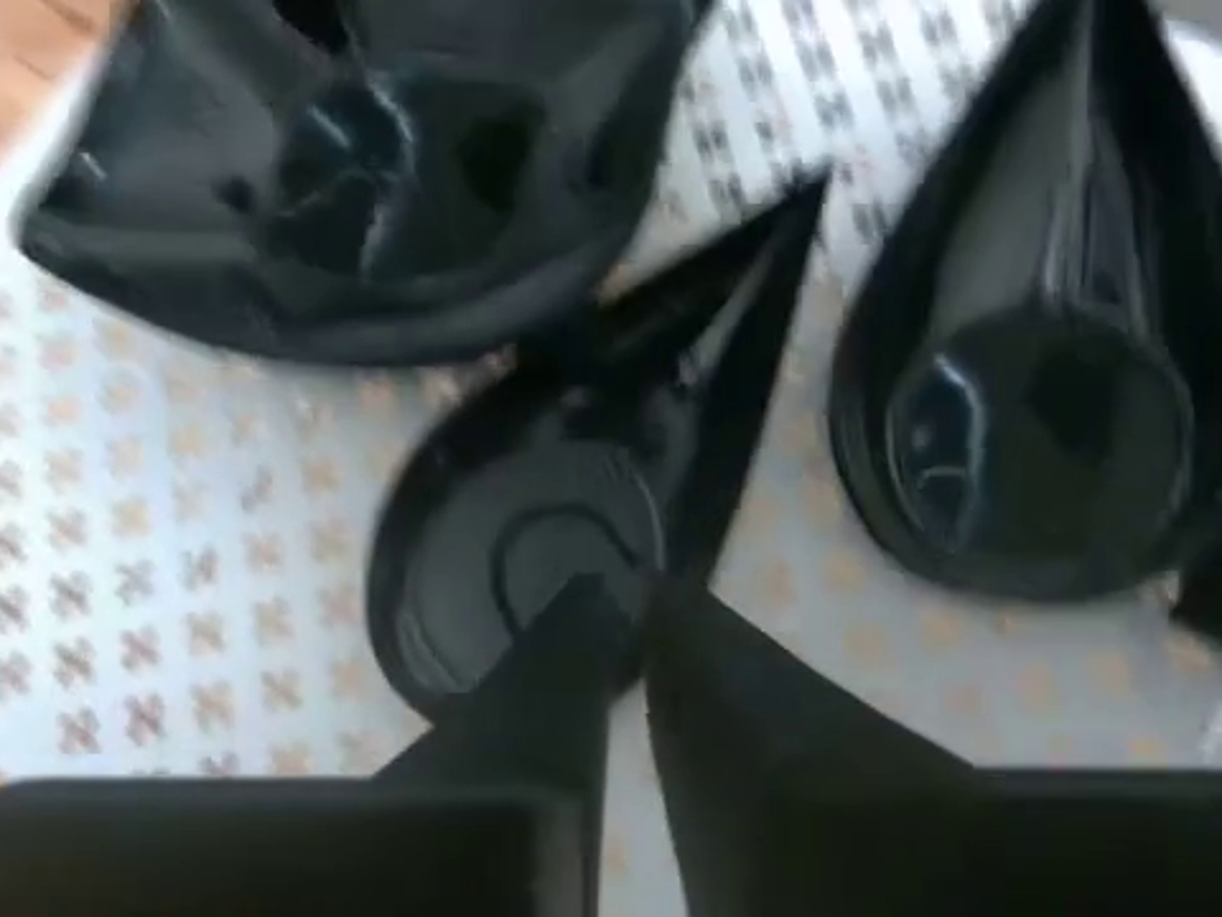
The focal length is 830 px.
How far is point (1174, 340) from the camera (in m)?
0.101
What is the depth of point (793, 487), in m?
0.134
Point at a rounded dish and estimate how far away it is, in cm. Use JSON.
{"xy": [355, 154], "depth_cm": 11.8}
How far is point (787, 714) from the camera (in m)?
0.067
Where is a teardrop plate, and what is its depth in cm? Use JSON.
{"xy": [505, 497], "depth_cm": 13.3}
